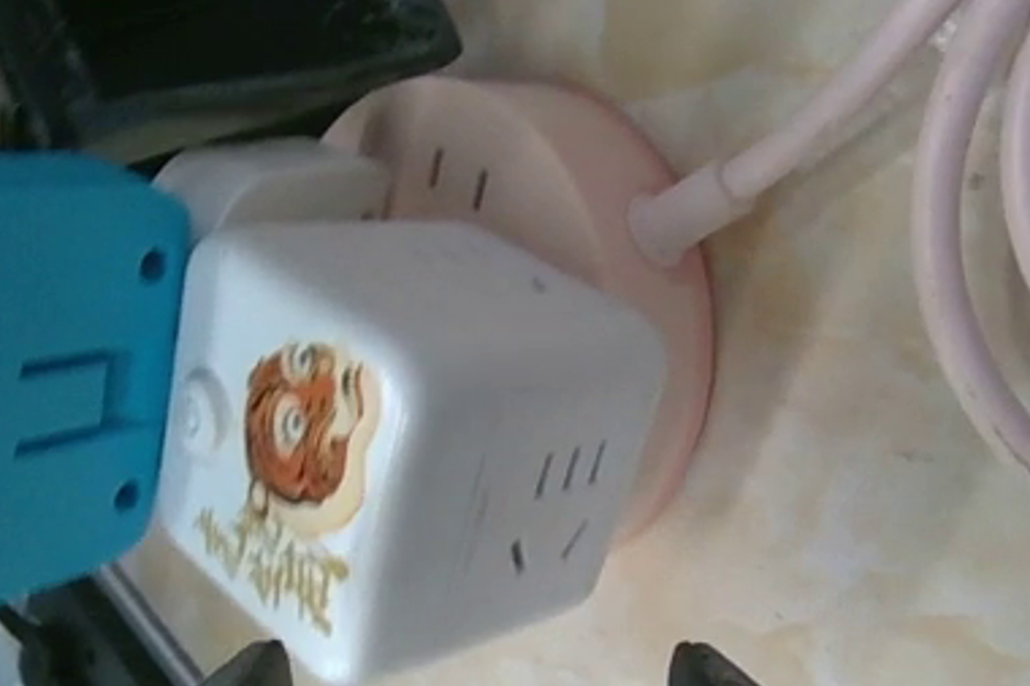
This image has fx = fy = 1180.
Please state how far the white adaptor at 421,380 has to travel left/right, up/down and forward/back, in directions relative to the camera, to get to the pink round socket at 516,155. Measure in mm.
12 millimeters right, 46 millimeters up, 60 millimeters forward.
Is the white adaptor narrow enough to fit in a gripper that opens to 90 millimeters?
Yes.
